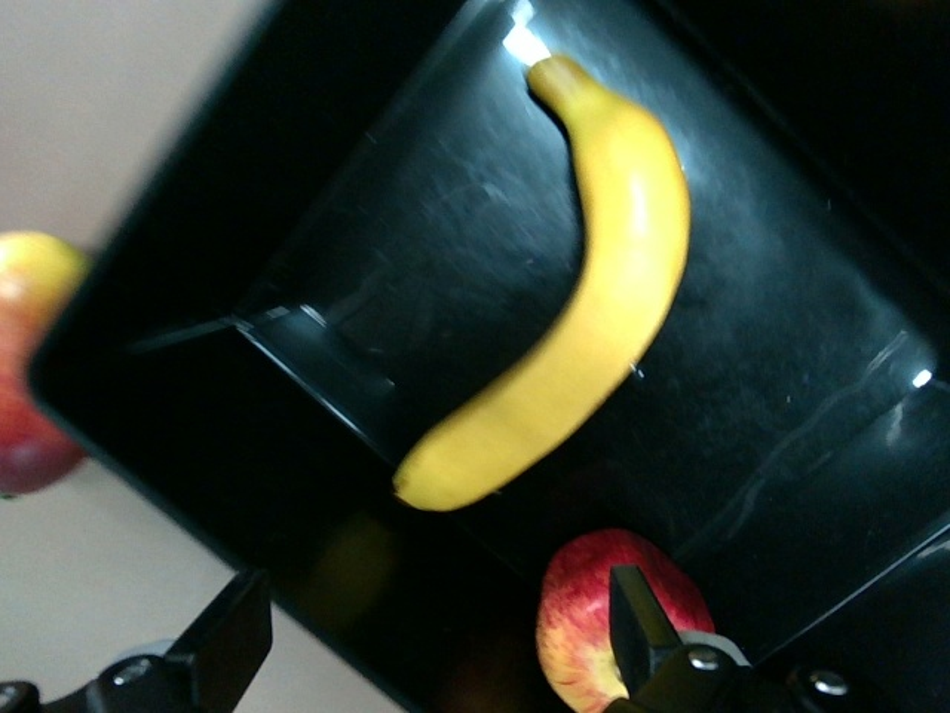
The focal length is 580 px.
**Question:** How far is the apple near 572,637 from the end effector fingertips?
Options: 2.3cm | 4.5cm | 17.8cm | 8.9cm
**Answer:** 8.9cm

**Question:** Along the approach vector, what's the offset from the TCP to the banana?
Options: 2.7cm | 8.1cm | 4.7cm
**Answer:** 4.7cm

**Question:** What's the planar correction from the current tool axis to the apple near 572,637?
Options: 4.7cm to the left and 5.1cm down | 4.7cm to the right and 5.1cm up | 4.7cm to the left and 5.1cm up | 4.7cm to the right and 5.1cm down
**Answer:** 4.7cm to the right and 5.1cm down

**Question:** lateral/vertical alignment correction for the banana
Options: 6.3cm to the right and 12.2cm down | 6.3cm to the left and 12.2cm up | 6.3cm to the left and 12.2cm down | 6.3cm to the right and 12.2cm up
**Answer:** 6.3cm to the right and 12.2cm up

